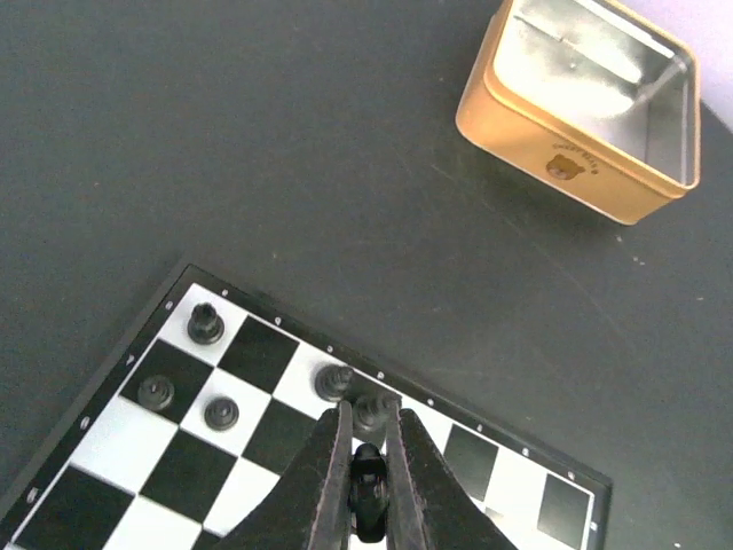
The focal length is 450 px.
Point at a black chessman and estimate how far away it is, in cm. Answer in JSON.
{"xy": [332, 383], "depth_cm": 22.6}
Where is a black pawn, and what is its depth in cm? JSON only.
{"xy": [204, 323], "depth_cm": 20.3}
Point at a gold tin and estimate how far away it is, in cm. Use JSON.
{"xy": [581, 94], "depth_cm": 42.6}
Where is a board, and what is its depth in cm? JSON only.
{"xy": [126, 476], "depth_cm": 19.4}
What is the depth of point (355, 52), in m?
0.36
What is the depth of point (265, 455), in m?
0.21
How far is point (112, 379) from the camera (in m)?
0.21
